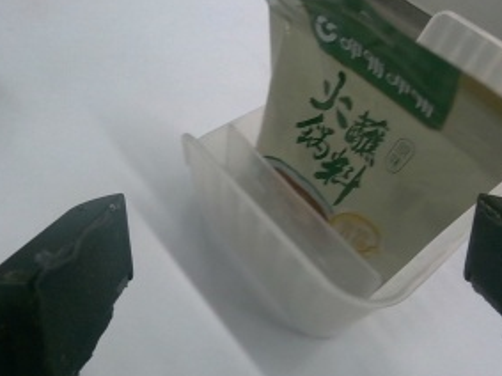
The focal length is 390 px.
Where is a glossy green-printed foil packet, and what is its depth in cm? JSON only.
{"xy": [392, 139], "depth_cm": 16.3}
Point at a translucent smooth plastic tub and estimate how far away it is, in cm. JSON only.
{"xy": [314, 281], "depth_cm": 15.8}
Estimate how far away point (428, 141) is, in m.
0.15
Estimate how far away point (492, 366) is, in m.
0.24
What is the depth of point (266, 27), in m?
0.40
